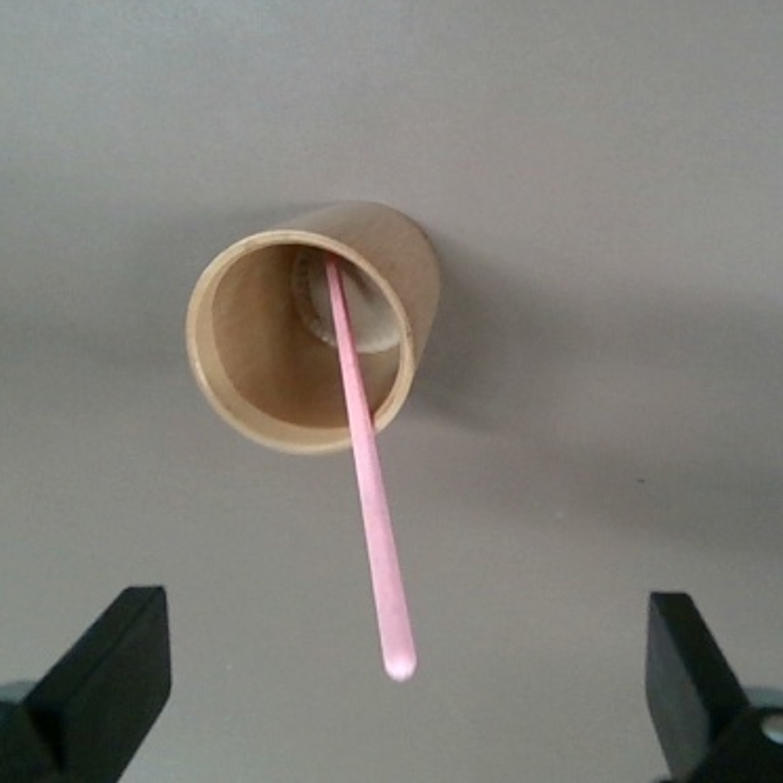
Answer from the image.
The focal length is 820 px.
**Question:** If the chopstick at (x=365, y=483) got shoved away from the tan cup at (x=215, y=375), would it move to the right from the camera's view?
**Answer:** yes

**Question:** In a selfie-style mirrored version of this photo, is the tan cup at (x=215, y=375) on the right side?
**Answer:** yes

